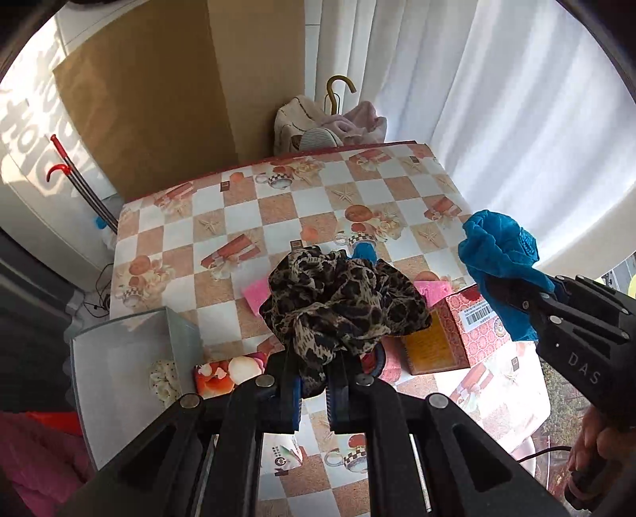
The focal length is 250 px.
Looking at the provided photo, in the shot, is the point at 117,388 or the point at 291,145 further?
the point at 291,145

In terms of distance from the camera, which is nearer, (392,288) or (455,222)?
(392,288)

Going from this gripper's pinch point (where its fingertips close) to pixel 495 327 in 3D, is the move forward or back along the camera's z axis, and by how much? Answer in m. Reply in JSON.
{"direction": "forward", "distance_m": 0.068}

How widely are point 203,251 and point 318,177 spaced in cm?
26.6

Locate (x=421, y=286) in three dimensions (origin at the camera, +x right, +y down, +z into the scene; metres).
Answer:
(0.173, 0.024, 0.359)

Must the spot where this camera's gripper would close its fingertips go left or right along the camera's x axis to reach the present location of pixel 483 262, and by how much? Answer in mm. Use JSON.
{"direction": "right", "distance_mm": 100}

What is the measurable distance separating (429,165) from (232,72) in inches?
20.43

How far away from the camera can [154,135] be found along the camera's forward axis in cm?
50.6

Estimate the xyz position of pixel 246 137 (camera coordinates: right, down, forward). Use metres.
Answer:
(-0.178, -0.367, 0.580)

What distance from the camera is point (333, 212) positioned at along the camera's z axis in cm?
44.0

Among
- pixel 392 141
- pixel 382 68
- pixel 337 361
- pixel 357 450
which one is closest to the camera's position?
pixel 337 361

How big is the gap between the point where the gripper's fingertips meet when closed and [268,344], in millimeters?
228

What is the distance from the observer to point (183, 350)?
0.26 meters

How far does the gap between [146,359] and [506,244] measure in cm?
46.1

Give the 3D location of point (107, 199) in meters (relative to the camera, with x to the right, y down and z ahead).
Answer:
(-0.957, -0.336, 0.811)

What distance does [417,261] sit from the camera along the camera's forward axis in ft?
1.32

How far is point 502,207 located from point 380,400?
20.24 inches

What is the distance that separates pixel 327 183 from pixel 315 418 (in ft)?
1.37

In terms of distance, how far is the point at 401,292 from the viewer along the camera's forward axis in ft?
0.39

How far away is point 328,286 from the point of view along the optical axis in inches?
4.04

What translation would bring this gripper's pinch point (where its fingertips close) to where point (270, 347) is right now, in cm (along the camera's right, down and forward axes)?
(-6.0, 7.4, 20.7)

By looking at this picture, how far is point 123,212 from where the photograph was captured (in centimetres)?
42.6

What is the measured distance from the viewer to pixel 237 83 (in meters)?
0.43

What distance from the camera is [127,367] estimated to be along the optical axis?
0.30m

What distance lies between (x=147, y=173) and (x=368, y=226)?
0.74m

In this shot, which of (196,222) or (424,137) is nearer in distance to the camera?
(196,222)

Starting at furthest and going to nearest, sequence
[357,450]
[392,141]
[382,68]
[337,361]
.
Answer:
[392,141] > [382,68] > [357,450] > [337,361]
